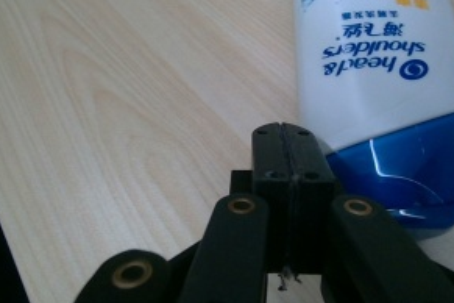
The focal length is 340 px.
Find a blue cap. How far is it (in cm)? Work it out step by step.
Location: (403, 167)
Opposite edges: (396, 132), (427, 229)
Size in pixels = sqrt((427 - 396)**2 + (229 - 132)**2) = 102 px
Actual size ~ 3.1 cm
Depth = focal length * actual size / size in pixels = 340 * 3.1 / 102 = 10.3 cm
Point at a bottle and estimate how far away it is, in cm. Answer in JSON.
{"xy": [383, 80], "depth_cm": 11.4}
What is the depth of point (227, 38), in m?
0.173
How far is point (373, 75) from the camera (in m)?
0.115
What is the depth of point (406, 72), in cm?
11.4
